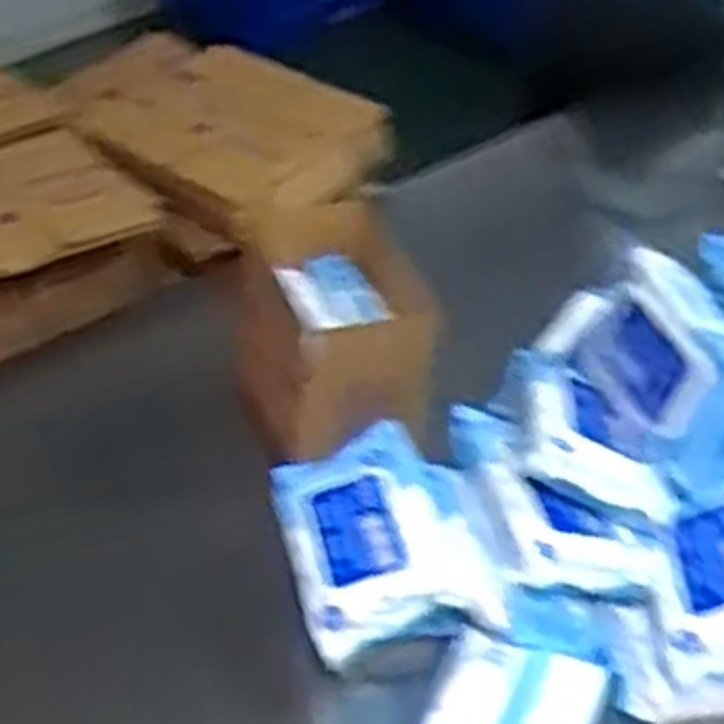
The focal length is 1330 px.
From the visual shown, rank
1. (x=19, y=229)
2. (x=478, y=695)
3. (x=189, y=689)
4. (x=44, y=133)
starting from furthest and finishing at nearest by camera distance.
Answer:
(x=44, y=133), (x=19, y=229), (x=189, y=689), (x=478, y=695)

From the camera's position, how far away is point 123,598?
1275 mm

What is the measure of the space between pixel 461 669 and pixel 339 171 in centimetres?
64.5

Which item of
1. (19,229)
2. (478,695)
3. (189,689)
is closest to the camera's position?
(478,695)

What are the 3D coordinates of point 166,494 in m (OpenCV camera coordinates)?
(-0.187, 0.127, 1.260)

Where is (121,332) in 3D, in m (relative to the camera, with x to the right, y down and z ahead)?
(-0.254, -0.031, 1.390)

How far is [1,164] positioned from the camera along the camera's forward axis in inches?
59.29

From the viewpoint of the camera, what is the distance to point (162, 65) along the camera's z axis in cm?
175.5

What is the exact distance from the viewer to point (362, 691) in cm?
99.5

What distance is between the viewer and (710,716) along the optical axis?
91.6 cm

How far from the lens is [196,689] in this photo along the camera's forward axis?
118.5 cm

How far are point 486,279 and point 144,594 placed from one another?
0.674 m

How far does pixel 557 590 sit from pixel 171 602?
43.2 centimetres

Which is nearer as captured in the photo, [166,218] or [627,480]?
[627,480]

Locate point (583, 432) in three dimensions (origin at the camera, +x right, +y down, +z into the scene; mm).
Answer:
(162, 52, 976)

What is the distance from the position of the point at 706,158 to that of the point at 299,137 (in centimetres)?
63.5

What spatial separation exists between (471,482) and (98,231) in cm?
56.7

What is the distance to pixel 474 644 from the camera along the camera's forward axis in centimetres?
95.4

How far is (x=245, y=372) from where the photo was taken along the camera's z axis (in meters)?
1.297

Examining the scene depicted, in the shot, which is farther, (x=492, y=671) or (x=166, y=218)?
(x=166, y=218)

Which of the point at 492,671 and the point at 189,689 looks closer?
the point at 492,671

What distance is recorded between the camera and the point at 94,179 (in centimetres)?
144.6

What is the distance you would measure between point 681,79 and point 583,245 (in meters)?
0.254
